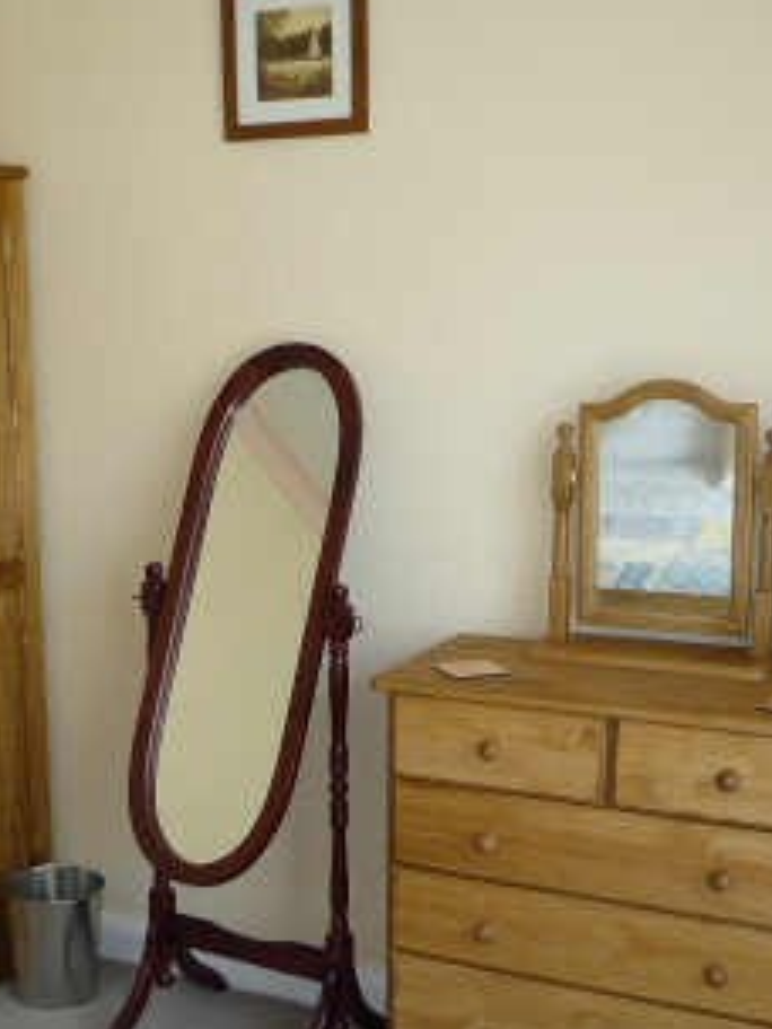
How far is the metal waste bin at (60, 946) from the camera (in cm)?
354.7
